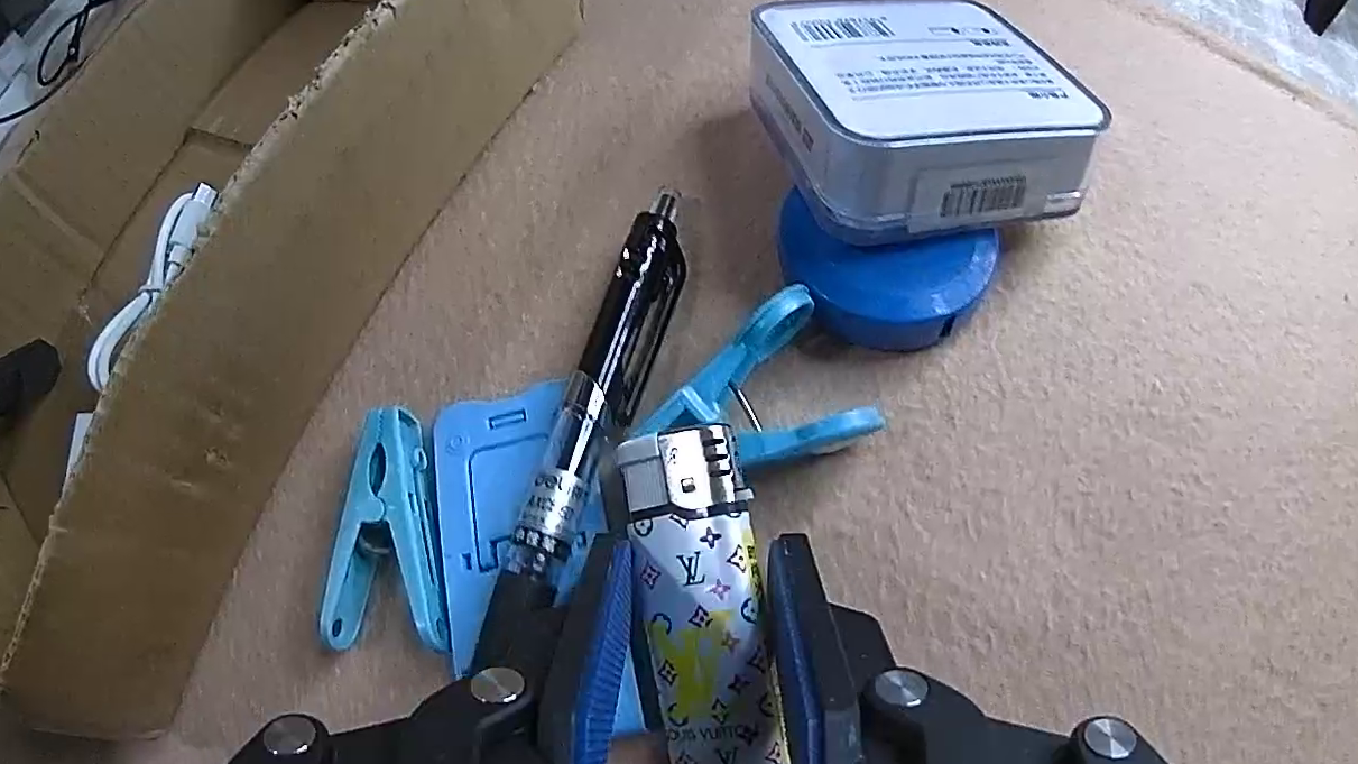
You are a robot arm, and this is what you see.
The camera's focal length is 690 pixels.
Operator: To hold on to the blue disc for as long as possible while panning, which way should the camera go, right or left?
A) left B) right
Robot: B)
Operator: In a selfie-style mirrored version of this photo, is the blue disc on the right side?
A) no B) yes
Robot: A)
